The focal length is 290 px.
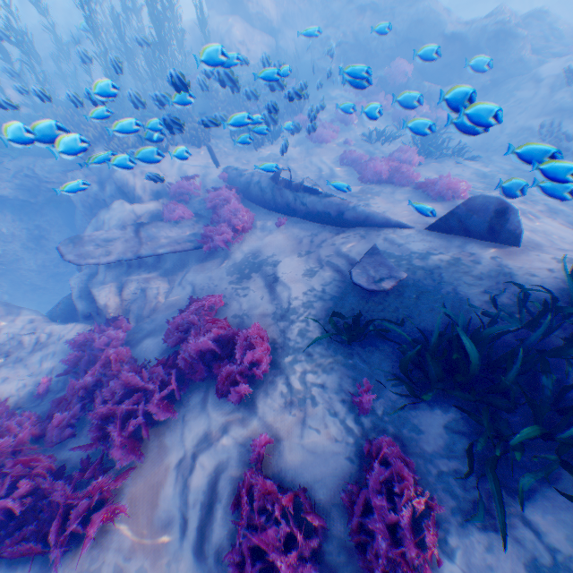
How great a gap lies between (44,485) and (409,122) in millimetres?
9531

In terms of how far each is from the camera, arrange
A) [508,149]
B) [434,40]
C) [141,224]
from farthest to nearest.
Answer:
[434,40] > [141,224] > [508,149]

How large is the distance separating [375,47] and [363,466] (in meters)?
20.6

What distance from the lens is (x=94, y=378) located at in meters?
5.62

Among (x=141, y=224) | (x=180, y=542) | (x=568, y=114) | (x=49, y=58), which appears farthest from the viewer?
(x=49, y=58)

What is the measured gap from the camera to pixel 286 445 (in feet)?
13.5

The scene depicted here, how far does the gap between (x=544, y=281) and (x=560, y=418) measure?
91.1 inches

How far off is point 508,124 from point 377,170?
26.0 ft

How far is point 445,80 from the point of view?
15.5 m

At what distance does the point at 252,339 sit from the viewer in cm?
501

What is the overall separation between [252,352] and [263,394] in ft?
2.27

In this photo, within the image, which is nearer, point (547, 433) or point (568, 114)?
point (547, 433)

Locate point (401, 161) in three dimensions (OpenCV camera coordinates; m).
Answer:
(4.61, -5.01, 11.49)

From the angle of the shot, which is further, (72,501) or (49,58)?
(49,58)

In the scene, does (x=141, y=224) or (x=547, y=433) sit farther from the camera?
(x=141, y=224)

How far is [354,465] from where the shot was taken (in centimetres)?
382

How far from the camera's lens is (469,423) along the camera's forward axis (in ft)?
12.2

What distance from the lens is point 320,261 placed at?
6906mm

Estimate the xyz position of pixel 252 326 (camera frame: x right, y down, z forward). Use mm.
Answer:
(-602, 714, 5133)

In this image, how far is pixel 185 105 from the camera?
7129mm

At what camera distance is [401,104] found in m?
7.72

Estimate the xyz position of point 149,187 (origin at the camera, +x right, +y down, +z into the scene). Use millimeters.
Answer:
(-5205, -3771, 10922)

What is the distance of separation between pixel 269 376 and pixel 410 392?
2.17 metres
